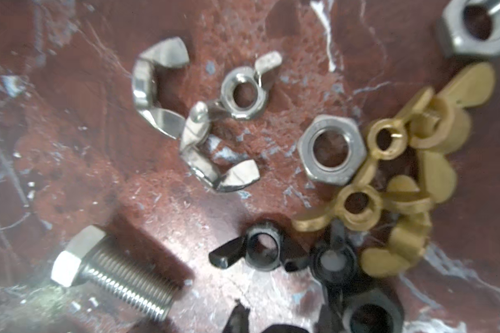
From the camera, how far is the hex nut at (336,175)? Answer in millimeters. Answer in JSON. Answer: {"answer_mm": 105}
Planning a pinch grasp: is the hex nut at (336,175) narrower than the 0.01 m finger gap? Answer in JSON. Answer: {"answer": false}
